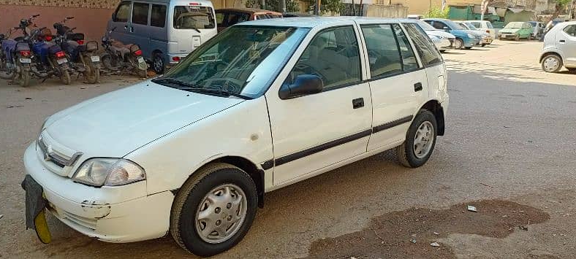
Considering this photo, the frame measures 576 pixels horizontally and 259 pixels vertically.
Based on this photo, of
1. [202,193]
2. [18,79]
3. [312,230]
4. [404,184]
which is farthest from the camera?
[18,79]

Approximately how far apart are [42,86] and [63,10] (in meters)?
5.49

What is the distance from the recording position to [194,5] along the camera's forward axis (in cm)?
1085

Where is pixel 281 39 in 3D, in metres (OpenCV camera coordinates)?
(-0.05, -0.75, 3.73)

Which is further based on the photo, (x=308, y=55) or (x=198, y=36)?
(x=198, y=36)

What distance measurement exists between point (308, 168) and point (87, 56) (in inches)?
308

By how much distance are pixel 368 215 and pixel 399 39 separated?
73.4 inches

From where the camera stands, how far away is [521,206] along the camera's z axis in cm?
407

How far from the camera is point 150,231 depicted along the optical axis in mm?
2782

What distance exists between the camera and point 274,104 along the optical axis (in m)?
3.27

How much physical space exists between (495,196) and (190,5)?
28.1 ft

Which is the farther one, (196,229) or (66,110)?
(66,110)

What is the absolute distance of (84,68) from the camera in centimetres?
977

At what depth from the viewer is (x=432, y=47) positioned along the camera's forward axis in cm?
504

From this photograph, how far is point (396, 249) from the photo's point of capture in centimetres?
327

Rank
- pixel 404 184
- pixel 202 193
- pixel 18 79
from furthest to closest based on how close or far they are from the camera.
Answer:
pixel 18 79, pixel 404 184, pixel 202 193

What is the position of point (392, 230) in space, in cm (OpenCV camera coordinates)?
(82, 80, 357)

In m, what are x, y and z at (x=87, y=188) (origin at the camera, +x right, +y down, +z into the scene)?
(-1.18, 0.35, 2.65)

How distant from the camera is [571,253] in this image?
10.7 ft

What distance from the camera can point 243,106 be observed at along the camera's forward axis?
3.13 m

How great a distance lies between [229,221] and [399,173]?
2.30 meters

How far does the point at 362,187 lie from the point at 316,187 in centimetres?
45
